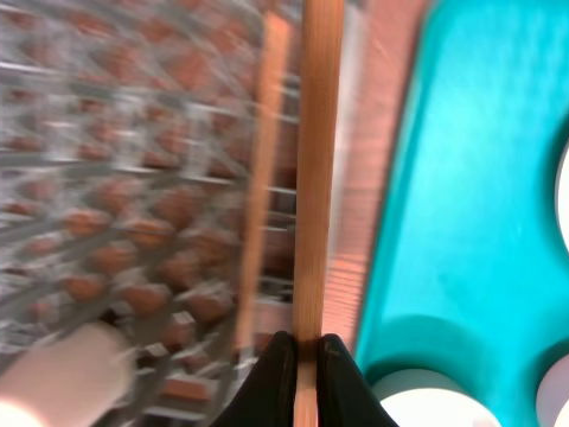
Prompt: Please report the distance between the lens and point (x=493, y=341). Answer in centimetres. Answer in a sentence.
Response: The depth of point (x=493, y=341) is 30.9cm.

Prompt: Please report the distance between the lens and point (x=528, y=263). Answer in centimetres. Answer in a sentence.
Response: The depth of point (x=528, y=263) is 29.5cm.

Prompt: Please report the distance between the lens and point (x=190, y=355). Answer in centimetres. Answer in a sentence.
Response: The depth of point (x=190, y=355) is 33.0cm.

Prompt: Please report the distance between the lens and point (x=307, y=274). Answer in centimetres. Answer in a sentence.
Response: The depth of point (x=307, y=274) is 8.8cm.

